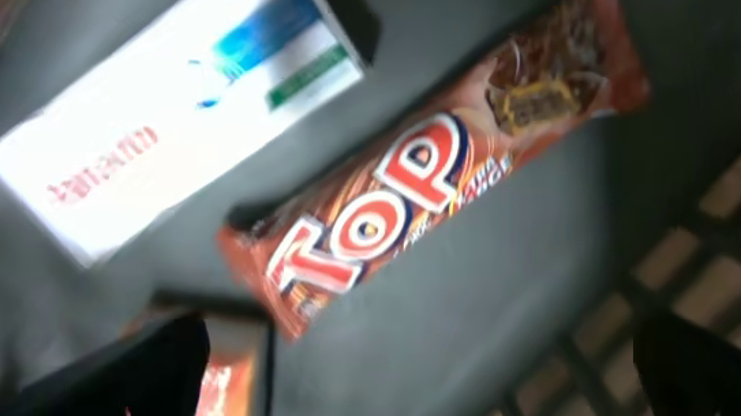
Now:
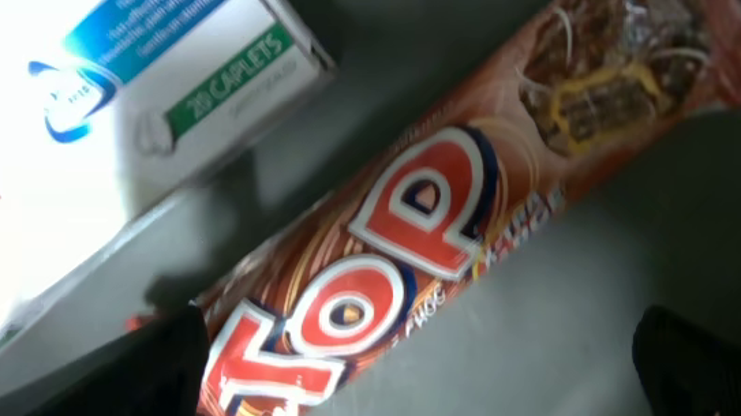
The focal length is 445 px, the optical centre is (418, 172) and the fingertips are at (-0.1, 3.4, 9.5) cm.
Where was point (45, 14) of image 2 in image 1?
[201, 30]
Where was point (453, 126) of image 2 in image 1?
[442, 112]
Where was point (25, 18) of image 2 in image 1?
[189, 31]
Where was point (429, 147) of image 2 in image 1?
[426, 124]
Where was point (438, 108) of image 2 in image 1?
[433, 100]
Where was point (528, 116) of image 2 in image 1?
[489, 109]
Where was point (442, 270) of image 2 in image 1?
[430, 205]
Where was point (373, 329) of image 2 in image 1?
[383, 241]
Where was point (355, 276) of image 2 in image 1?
[375, 204]
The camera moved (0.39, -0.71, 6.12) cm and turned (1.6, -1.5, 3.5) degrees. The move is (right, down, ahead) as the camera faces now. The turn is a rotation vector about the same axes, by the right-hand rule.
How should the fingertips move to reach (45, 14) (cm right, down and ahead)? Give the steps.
In image 1: (201, 30)
Lens distortion: small
With the camera's turn undone = (201, 30) rotated by (-1.6, 1.5, -3.5) degrees = (209, 58)
Parallax in x = 209 − 45 = 164 px
Pixels from centre = 209 − 418 = -209 px
Depth = (focal length × move right − pixels from centre × move ahead) ÷ parallax = (445 × 0.39 − (-209) × 6.12) ÷ 164 = (173.55 − (-1279.08)) ÷ 164 = 1452.63 ÷ 164 = 8.9 cm
Right of the camera = (x − centre x) × depth ÷ focal length = (45 − 418) × 8.9 ÷ 445 = -7.5 cm
Down from the camera = (y − centre y) × depth ÷ focal length = (14 − 172) × 8.9 ÷ 445 = -3.2 cm
From the fingertips = (right, down, depth) − fingertips = (-7.5, -3.2, 8.9) − (-0.1, 3.4, 9.5) = (-7.4, -6.6, -0.6) cm
Would closing now pinch that exact spot? no
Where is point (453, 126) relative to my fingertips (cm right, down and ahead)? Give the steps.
In image 1: (442, 112)
Lens distortion: small
With the camera's turn undone = (442, 112) rotated by (-1.6, 1.5, -3.5) degrees = (450, 123)
Parallax in x = 450 − 453 = -3 px, too small to triangulate
Depth ≈ 10.1 cm
Right of the camera = (x − centre x) × depth ÷ focal length = (453 − 418) × 10.1 ÷ 445 = 0.8 cm
Down from the camera = (y − centre y) × depth ÷ focal length = (126 − 172) × 10.1 ÷ 445 = -1.0 cm
From the fingertips = (right, down, depth) − fingertips = (0.8, -1.0, 10.1) − (-0.1, 3.4, 9.5) = (0.9, -4.4, 0.6) cm
Would closing now pinch that exact spot? no
